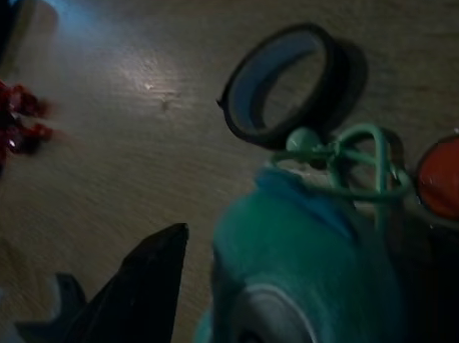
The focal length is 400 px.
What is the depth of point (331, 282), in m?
0.082
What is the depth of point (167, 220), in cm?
18.9
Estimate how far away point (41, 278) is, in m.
0.254
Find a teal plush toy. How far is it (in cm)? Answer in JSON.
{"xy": [299, 336], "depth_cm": 7.6}
